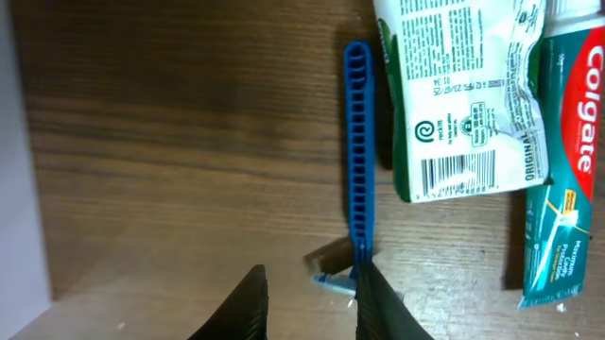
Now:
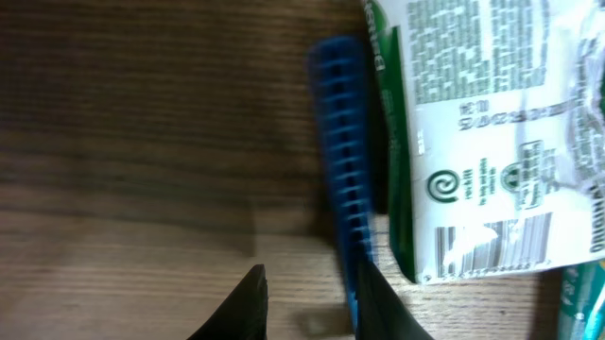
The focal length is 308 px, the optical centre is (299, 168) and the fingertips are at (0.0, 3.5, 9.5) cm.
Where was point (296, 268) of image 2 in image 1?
[327, 209]
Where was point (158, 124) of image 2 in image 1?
[238, 101]
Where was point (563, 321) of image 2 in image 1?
[527, 254]
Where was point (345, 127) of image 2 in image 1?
[359, 101]
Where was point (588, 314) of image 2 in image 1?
[542, 244]
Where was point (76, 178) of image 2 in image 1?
[178, 138]
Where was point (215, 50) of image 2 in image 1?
[277, 51]
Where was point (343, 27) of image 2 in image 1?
[363, 37]
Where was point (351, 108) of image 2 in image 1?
[362, 88]
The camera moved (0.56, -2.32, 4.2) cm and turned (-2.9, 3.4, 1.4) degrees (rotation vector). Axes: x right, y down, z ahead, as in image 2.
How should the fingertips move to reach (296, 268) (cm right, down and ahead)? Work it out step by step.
Same point in image 1: (327, 209)
Lens distortion: small
With the camera's turn undone = (327, 209) rotated by (2.9, -3.4, -1.4) degrees = (309, 193)
Parallax in y = 193 - 268 = -75 px
Pixels from centre = 193 - 168 = 25 px
Depth = (focal length * move down - pixels from centre * move ahead) / parallax = (308 * (-2.32) - 25 * 4.2) / (-75) = (-714.56 - 105) / (-75) = -819.56 / (-75) = 10.9 cm
Right of the camera = (x - centre x) * depth / focal length = (296 - 299) * 10.9 / 308 = -0.1 cm
Down from the camera = (y - centre y) * depth / focal length = (268 - 168) * 10.9 / 308 = 3.5 cm
From the fingertips = (right, down, depth) - fingertips = (-0.1, 3.5, 10.9) - (0.0, 3.5, 9.5) = (-0.1, 0.0, 1.4) cm
If I closed now, would that point be between the fingertips? maybe
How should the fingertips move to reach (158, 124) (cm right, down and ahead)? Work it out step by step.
Same point in image 1: (238, 101)
Lens distortion: small
With the camera's turn undone = (238, 101) rotated by (2.9, -3.4, -1.4) degrees = (216, 85)
Parallax in x = 216 - 158 = 58 px
Pixels from centre = 216 - 299 = -83 px
Depth = (focal length * move right - pixels from centre * move ahead) / parallax = (308 * 0.56 - (-83) * 4.2) / 58 = (172.48 - (-348.6)) / 58 = 521.08 / 58 = 9.0 cm
Right of the camera = (x - centre x) * depth / focal length = (158 - 299) * 9.0 / 308 = -4.1 cm
Down from the camera = (y - centre y) * depth / focal length = (124 - 168) * 9.0 / 308 = -1.3 cm
From the fingertips = (right, down, depth) - fingertips = (-4.1, -1.3, 9.0) - (0.0, 3.5, 9.5) = (-4.1, -4.8, -0.5) cm
If I closed now, would that point be between the fingertips? no
